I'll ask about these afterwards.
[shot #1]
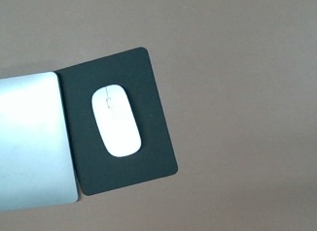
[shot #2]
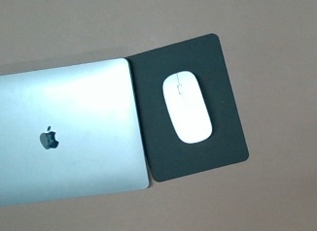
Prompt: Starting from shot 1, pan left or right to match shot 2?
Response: Left.

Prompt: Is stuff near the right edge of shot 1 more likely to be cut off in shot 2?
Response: Yes.

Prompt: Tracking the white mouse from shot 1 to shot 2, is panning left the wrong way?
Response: Yes.

